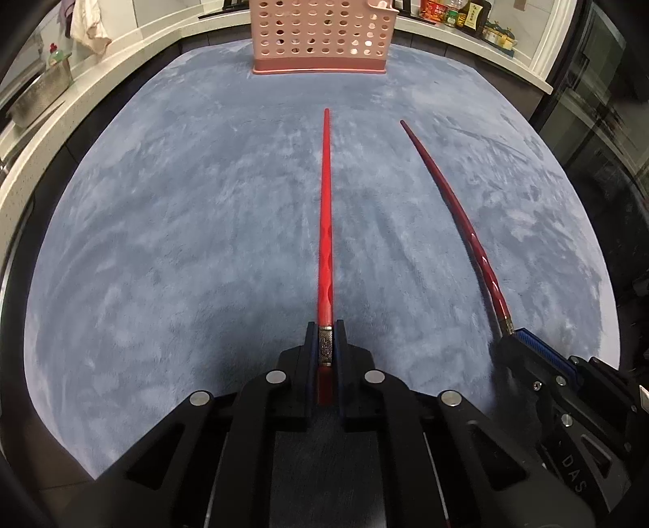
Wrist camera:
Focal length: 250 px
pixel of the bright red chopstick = (325,227)
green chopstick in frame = N
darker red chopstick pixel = (454,202)
